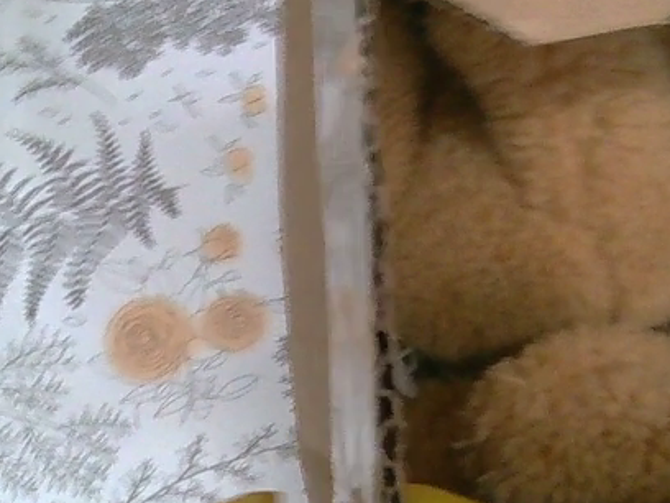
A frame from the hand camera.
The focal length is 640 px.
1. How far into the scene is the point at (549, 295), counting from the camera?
The depth is 16.7 cm.
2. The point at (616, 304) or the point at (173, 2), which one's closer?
Pretty sure it's the point at (616, 304).
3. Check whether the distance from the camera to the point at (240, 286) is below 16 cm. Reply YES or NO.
NO
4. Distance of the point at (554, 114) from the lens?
About 16.6 cm from the camera.
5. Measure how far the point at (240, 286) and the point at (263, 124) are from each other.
About 8.6 cm apart.
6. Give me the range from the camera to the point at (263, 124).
It's roughly 33.2 cm from the lens.
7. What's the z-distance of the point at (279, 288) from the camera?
Roughly 31.0 cm.
